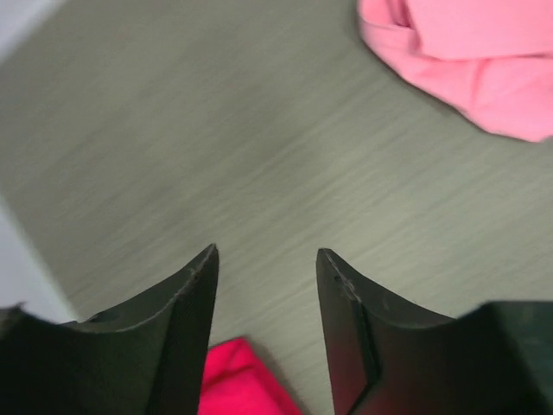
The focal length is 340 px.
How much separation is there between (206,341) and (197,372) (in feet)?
0.052

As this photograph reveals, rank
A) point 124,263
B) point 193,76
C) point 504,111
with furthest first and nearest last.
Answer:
point 124,263, point 193,76, point 504,111

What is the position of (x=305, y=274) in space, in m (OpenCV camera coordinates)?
(0.034, 0.079, 0.412)

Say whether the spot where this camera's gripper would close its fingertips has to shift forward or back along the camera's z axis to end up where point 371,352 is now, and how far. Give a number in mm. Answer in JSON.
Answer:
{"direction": "back", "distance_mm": 81}

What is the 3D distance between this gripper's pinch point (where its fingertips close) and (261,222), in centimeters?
26.6

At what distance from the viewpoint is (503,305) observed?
0.116 ft

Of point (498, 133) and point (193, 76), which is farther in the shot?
point (193, 76)

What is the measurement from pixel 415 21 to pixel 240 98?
20.2cm

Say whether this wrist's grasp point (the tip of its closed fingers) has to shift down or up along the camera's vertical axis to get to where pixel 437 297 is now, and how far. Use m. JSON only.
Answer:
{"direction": "down", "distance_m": 0.084}

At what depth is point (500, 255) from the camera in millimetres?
372

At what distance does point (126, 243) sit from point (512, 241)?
0.466 m

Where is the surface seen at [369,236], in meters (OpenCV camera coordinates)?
(0.107, 0.031, 0.394)

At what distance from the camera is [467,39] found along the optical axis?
333 millimetres

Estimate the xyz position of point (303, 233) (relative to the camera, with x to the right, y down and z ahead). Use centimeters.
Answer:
(3.2, 2.9, 40.7)

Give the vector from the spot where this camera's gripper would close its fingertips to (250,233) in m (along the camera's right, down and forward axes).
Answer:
(-0.030, 0.011, 0.269)

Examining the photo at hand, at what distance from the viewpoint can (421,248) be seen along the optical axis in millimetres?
386

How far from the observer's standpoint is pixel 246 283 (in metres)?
0.427

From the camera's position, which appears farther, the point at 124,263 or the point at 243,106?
the point at 124,263

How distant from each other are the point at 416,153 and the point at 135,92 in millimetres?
347

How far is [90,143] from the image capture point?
44.2 centimetres

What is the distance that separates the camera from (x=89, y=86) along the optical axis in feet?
1.420

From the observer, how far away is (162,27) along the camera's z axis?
408 millimetres

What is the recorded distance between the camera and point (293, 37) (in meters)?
0.383

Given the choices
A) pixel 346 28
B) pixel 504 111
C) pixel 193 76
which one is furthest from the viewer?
pixel 193 76

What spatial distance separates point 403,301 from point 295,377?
0.394 meters

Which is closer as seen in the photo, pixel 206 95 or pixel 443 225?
pixel 443 225

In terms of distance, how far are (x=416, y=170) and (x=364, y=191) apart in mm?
61
